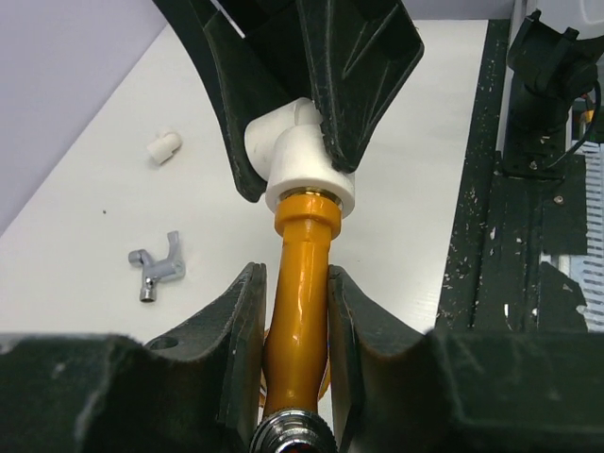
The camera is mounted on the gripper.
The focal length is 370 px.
the point at (53,299) depth value:
0.523m
extra camera distance the point at (205,110) compared to the point at (438,307):
0.259m
the point at (376,63) z-depth:
0.164m
the point at (205,110)–the point at (175,283) distance:
0.337m
d_depth(the point at (476,32), the point at (175,283)):
0.135m
